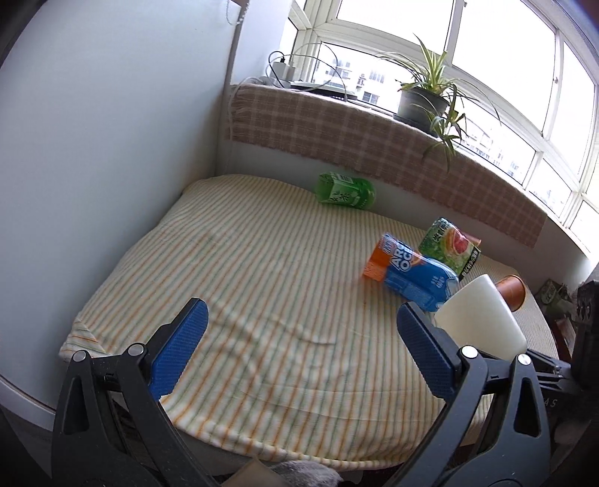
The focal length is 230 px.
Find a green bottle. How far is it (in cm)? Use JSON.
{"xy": [346, 190], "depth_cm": 41.7}
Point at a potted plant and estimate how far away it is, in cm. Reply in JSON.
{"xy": [427, 97], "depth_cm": 43.5}
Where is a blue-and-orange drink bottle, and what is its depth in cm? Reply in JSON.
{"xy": [408, 271], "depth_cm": 25.3}
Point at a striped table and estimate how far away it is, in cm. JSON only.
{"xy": [262, 269], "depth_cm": 27.0}
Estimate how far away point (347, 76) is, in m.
0.962
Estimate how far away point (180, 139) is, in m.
0.344
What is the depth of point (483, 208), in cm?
43.5
